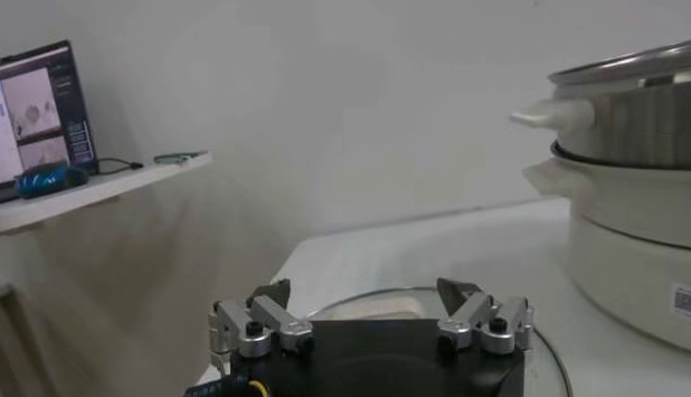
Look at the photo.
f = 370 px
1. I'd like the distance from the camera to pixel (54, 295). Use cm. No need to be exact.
95
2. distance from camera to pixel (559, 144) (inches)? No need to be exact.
14
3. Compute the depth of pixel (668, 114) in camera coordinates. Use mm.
234
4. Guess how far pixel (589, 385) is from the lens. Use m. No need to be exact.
0.26
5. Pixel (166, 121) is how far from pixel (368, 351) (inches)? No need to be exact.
30
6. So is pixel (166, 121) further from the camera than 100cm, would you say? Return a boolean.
False
